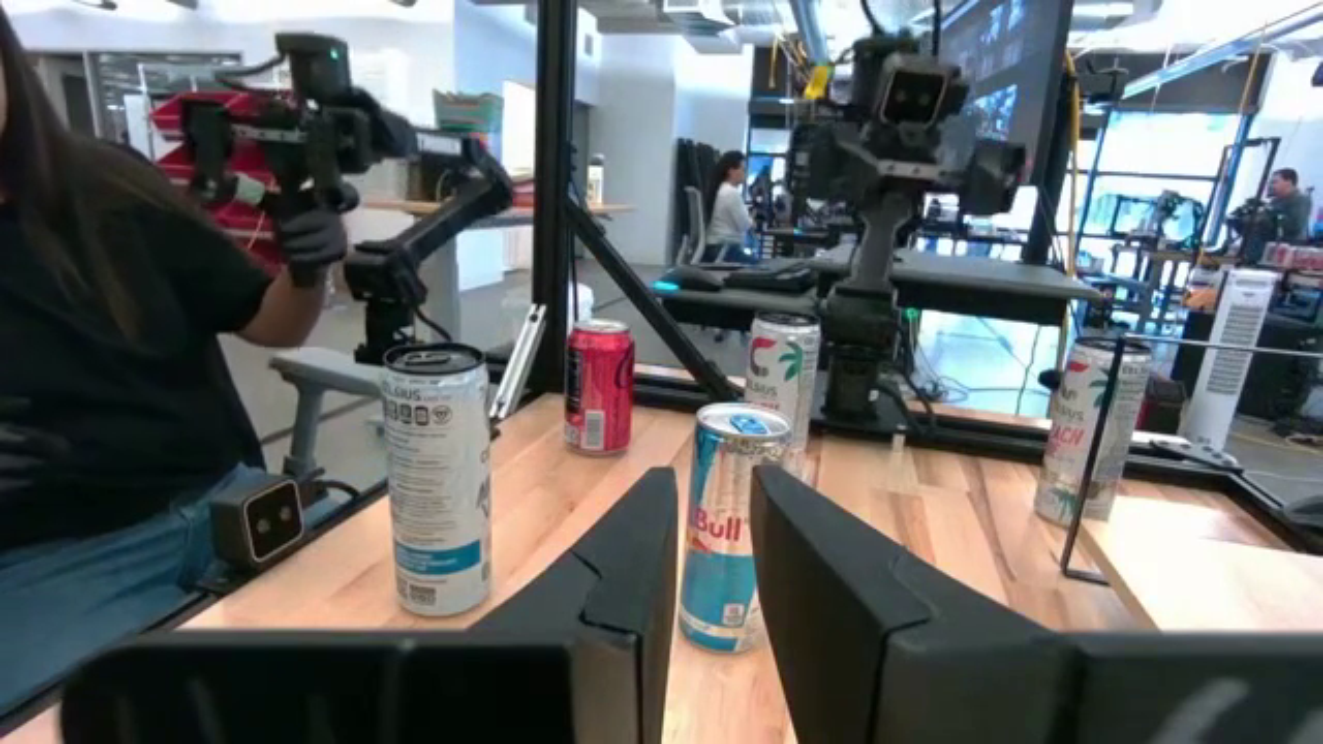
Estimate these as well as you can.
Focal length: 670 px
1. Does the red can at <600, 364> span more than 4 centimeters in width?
yes
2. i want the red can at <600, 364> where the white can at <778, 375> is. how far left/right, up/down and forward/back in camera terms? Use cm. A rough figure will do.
right by 15 centimeters / down by 1 centimeter / back by 6 centimeters
